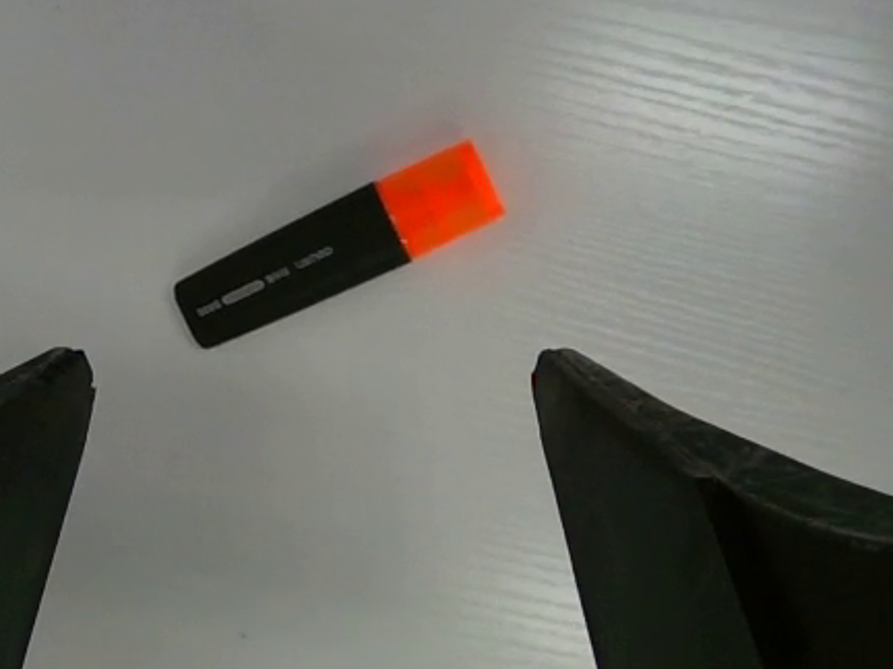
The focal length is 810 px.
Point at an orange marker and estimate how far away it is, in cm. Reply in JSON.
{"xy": [437, 201], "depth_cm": 24.4}
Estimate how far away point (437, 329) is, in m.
0.261
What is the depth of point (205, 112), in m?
0.264
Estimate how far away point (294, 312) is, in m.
0.265
